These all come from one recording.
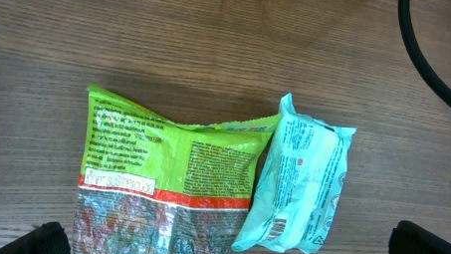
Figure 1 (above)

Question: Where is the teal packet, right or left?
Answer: right

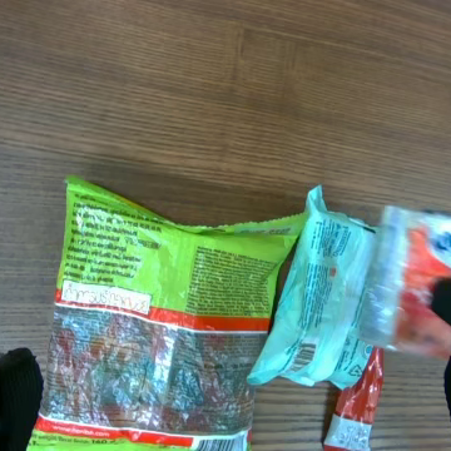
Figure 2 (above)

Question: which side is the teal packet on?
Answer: right

